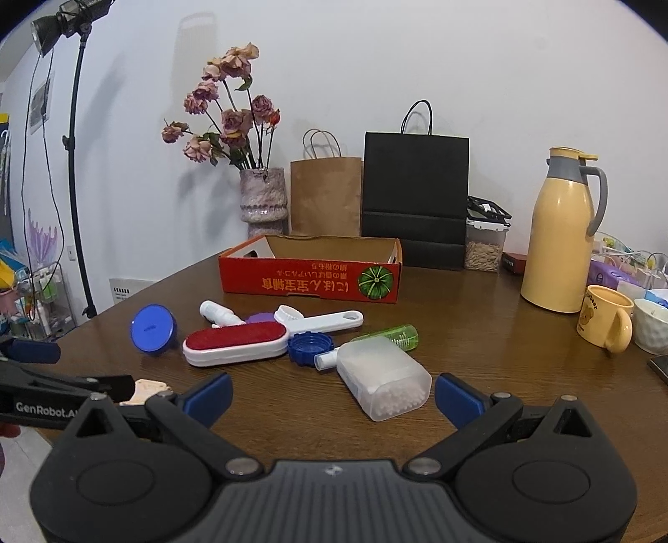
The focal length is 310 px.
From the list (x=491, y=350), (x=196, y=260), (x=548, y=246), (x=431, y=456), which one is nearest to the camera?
(x=431, y=456)

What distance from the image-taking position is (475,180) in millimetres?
728

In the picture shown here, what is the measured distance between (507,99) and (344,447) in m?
0.891

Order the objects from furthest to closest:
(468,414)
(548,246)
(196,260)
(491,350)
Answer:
(196,260) > (548,246) > (491,350) > (468,414)

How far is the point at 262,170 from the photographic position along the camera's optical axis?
0.732 m

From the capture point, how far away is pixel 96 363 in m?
0.324

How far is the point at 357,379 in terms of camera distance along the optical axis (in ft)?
0.908

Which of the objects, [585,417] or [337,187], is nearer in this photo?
[585,417]

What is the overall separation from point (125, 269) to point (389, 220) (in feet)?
3.762

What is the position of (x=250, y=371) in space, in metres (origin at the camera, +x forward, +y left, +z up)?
(0.336, 0.096, -0.078)

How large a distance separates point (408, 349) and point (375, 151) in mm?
512

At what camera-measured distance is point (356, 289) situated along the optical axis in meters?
0.517

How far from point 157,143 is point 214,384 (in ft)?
3.830

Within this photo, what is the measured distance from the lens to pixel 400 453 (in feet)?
0.749

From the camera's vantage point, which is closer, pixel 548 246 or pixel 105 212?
pixel 548 246

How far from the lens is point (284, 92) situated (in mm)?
749

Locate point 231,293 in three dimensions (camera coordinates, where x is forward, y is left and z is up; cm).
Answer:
(56.0, 19.5, 1.5)

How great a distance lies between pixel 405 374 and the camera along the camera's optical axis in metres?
0.262

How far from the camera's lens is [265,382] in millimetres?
317

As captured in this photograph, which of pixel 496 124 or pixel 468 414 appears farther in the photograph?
pixel 496 124

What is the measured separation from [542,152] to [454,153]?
0.991 ft

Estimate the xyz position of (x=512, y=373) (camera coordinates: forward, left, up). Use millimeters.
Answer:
(322, -213, -85)
